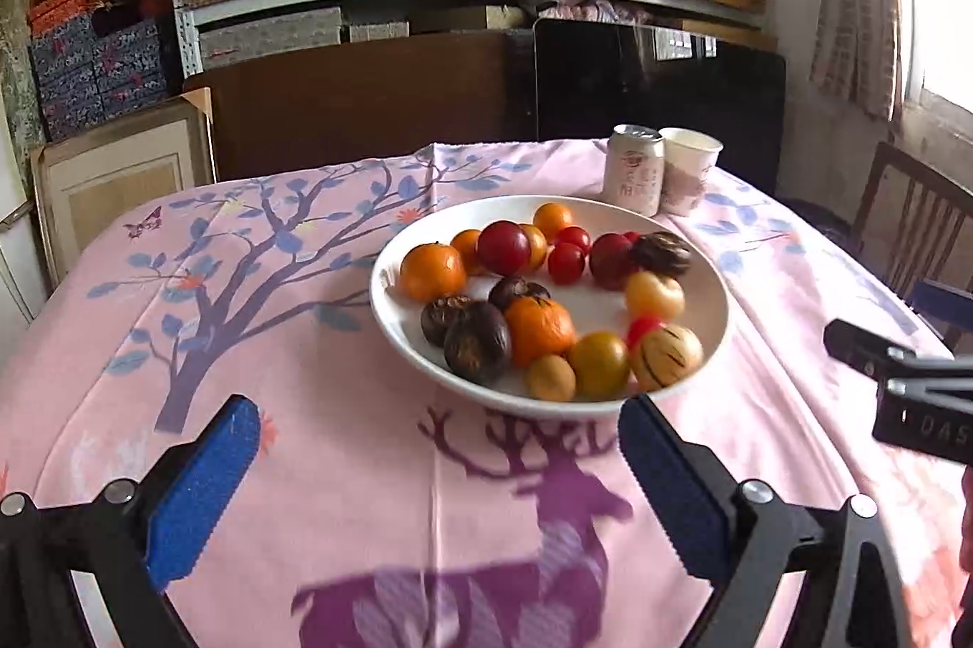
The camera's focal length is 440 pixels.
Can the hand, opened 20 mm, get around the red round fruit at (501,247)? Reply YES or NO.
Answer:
NO
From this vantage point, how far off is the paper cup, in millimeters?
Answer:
~387 mm
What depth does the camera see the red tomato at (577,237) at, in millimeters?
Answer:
~343 mm
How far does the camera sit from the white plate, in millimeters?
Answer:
~307 mm
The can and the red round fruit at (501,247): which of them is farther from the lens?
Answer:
The can
